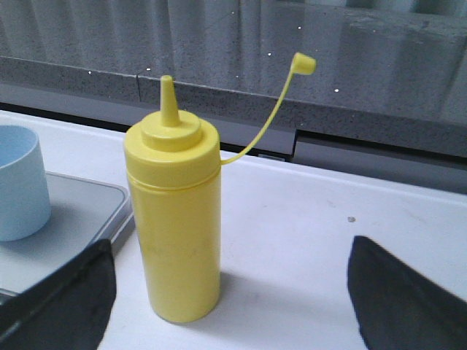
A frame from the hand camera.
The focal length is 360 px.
- wrist-cam gripper alignment to the bottle seen at (172, 147) (cm; count right and up as positive): [-3.9, 0.6]
- range to the light blue cup seen at (25, 202) from gripper tips (cm): 25.3
- end effector approach offset of the bottle seen at (172, 147) (cm): 10.7
